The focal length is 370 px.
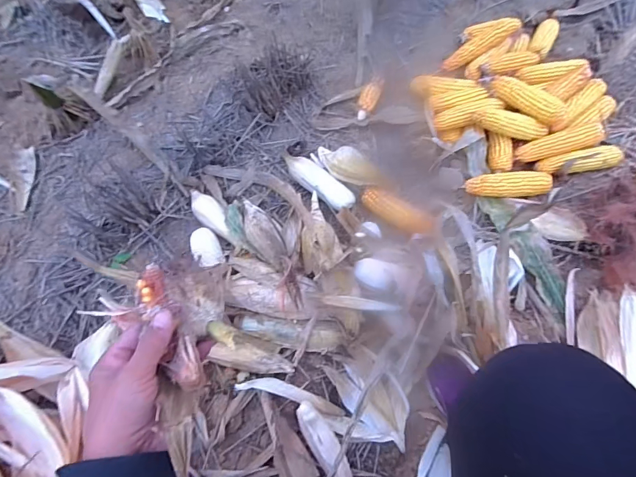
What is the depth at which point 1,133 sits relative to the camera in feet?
2.910

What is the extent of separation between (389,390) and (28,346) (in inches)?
25.74

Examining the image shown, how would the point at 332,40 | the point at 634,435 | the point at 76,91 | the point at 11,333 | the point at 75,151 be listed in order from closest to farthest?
the point at 634,435
the point at 11,333
the point at 76,91
the point at 75,151
the point at 332,40

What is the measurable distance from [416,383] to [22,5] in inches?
53.47

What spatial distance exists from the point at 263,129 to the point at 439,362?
0.646 m

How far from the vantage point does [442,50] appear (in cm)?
102.1

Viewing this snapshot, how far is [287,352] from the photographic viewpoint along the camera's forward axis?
730mm

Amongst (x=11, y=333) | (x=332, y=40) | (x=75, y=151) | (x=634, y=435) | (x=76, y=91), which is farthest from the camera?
(x=332, y=40)

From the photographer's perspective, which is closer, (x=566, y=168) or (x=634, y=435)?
(x=634, y=435)

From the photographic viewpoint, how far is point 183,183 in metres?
0.824

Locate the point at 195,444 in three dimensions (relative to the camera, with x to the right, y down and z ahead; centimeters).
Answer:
(-23.0, 38.8, 70.4)

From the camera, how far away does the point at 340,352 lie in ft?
2.336

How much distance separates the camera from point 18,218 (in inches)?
30.89

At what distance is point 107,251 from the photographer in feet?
2.540

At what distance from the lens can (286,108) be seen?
0.921m

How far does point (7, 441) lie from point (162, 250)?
0.400 meters

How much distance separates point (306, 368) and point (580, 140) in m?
0.780

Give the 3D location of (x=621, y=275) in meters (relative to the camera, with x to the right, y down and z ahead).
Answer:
(0.534, 0.065, 0.659)

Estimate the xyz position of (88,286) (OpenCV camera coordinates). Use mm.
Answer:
(-463, 97, 757)

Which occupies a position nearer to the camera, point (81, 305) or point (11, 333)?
point (11, 333)

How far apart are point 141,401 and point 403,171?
2.455 feet

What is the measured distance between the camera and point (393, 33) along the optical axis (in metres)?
1.010
